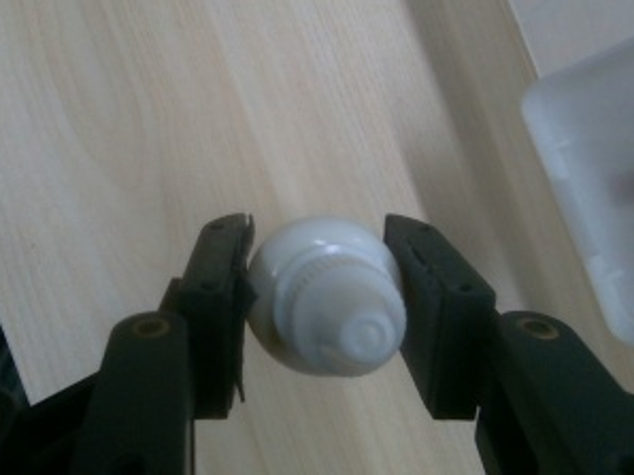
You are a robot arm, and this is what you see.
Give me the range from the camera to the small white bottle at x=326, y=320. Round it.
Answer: 0.07 m
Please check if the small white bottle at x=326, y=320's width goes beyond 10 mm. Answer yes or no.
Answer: Yes
